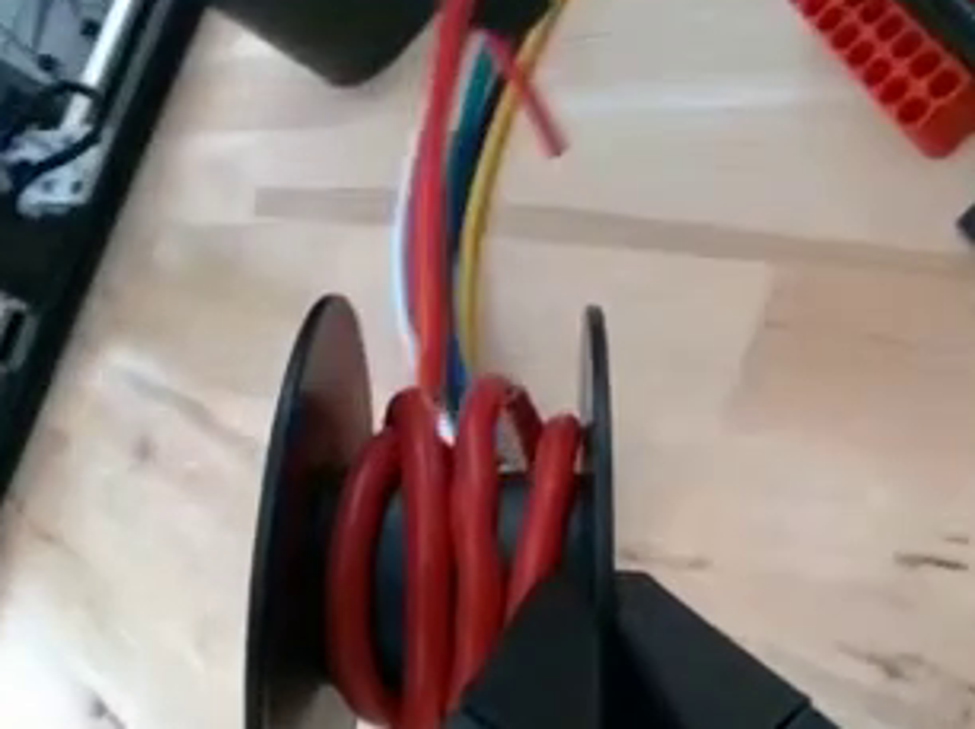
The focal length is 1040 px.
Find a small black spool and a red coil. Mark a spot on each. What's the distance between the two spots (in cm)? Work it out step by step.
Small black spool: pixel (301, 721), depth ≈ 11.4 cm
Red coil: pixel (457, 603), depth ≈ 11.4 cm
Gap across the image ≈ 2.2 cm
Depth gap = 11.4 - 11.4 = 0.0 cm
Total distance = √(gap across the image² + depth gap²) = √(2.2² + 0.0²) = 2.2 cm
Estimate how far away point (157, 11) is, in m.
0.608
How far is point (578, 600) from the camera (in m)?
0.096
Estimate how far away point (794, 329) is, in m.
0.246
